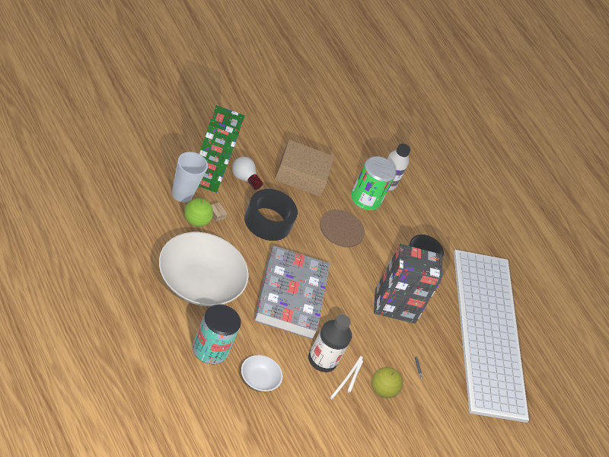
[request] I'm about to grab the box at (219, 145). How wide is it in centimeters? Leave out the unit.
[reply] 6
[request] narrower than 5.5 centimeters, the bowl at (261, 373)? (Y/N)
[reply] N.
[request] How far are the bulb at (247, 171) and the can at (216, 333) from each other in centimeters? Leave out the unit.
[reply] 51
